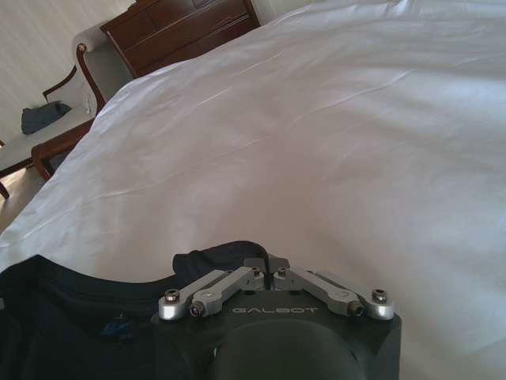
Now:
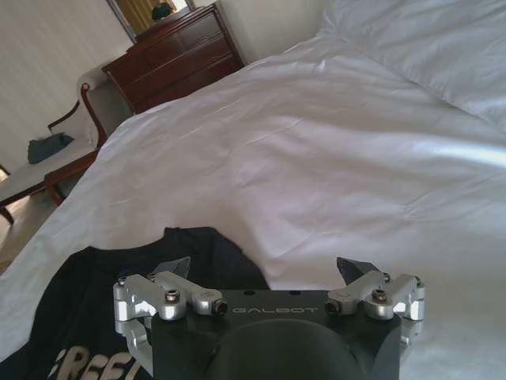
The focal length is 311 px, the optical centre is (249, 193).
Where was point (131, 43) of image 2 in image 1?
[133, 1]
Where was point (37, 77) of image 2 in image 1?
[29, 37]
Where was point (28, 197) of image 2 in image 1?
[24, 170]
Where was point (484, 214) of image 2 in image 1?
out of view
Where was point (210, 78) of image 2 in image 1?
[223, 42]
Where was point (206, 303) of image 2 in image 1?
moved
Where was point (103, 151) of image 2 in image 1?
[98, 120]
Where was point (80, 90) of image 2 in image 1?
[76, 52]
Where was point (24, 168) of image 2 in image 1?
[18, 138]
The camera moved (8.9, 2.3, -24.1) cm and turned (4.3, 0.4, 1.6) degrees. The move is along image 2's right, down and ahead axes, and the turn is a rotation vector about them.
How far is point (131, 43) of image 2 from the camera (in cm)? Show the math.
In image 1: (133, 1)
Lens distortion: small
Without the rotation = (133, 1) rotated by (-4.3, -0.4, -1.6) degrees = (131, 35)
Shift in y = 35 - 43 = -8 px, too small to triangulate
Depth ≈ 305.2 cm
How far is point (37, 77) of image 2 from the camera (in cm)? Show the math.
In image 1: (29, 37)
Lens distortion: small
Without the rotation = (29, 37) rotated by (-4.3, -0.4, -1.6) degrees = (29, 70)
Shift in x = 29 - 37 = -8 px, too small to triangulate
Depth ≈ 324.1 cm
